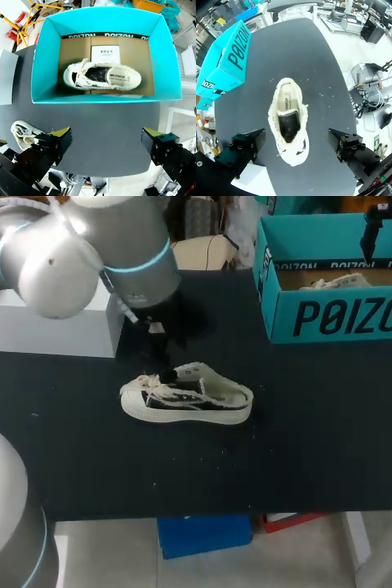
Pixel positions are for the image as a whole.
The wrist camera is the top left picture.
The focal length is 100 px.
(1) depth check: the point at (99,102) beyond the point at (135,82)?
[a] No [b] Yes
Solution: [a] No
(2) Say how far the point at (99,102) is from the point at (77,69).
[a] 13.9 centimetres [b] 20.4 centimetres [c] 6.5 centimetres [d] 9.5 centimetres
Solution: [a] 13.9 centimetres
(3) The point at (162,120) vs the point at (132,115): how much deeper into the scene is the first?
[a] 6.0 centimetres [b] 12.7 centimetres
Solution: [b] 12.7 centimetres
